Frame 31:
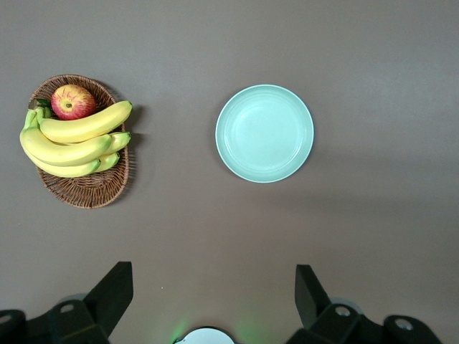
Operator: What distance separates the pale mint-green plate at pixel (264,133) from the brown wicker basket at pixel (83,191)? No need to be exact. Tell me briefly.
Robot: Around 17 inches, point to point.
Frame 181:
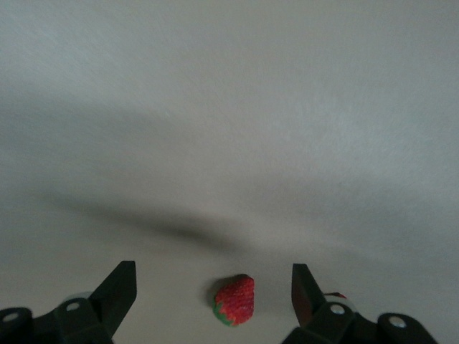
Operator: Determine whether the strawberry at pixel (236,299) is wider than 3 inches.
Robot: No
